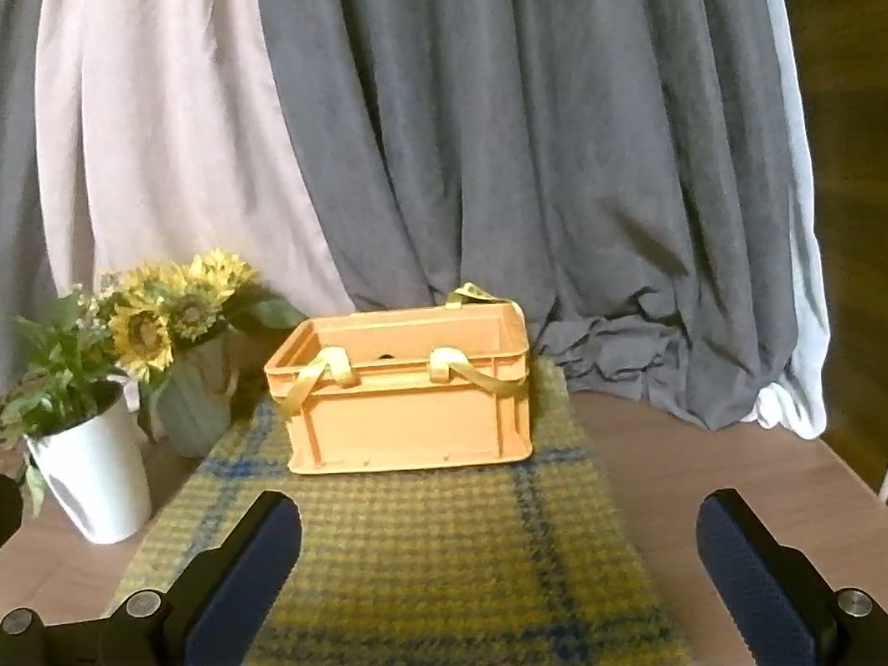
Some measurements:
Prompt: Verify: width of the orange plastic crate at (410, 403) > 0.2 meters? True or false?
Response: True

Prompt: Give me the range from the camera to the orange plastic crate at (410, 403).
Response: 54.9 centimeters

